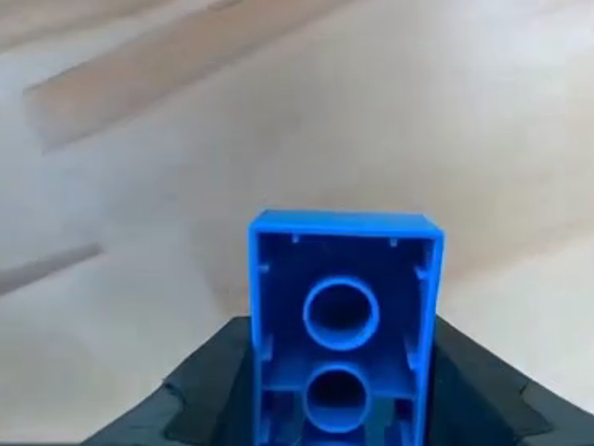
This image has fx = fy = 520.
1. Is the distance from the camera to pixel (313, 125) greater than the distance to pixel (270, 361)?
1) No
2) Yes
2
2. How distant is pixel (549, 291) from pixel (313, 125)?
1) 24 cm
2) 14 cm
3) 8 cm
3
3. Report the depth value at pixel (549, 291).
1) 14 cm
2) 3 cm
3) 7 cm
4) 28 cm
1
4. How far is pixel (120, 248) located from pixel (270, 361)?
1) 10 cm
2) 6 cm
2
5. How far apart are pixel (123, 264) and pixel (570, 139) in real space, point to point?
1) 12 cm
2) 7 cm
3) 4 cm
1
6. what depth is pixel (120, 248) at
1) 78 cm
2) 24 cm
3) 43 cm
4) 13 cm
4
